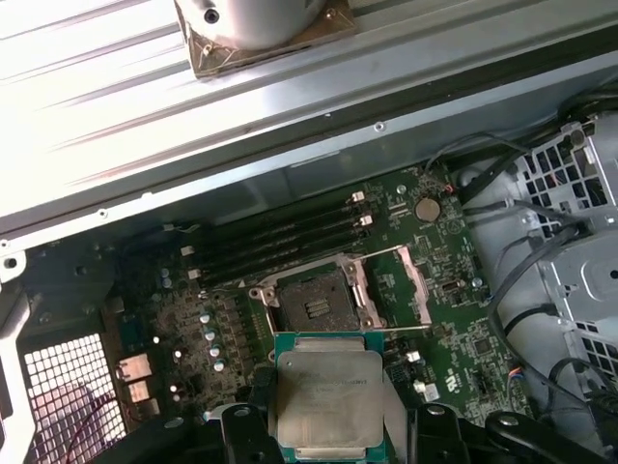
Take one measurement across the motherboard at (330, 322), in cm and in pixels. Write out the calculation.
Real size ≈ 28.4 cm
Endpoints: (151, 365), (487, 286)
Size in pixels = √((487 - 151)² + (365 - 286)²) = 345 px
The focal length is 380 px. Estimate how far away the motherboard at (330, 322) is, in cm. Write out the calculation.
Depth = focal length × real size / size in pixels = 380 × 28.4 / 345 = 31.3 cm
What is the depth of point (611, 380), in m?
0.30
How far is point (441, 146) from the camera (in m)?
0.30
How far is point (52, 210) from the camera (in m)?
0.18
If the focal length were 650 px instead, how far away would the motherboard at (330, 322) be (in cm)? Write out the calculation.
Depth = focal length × real size / size in pixels = 650 × 28.4 / 345 = 53.5 cm
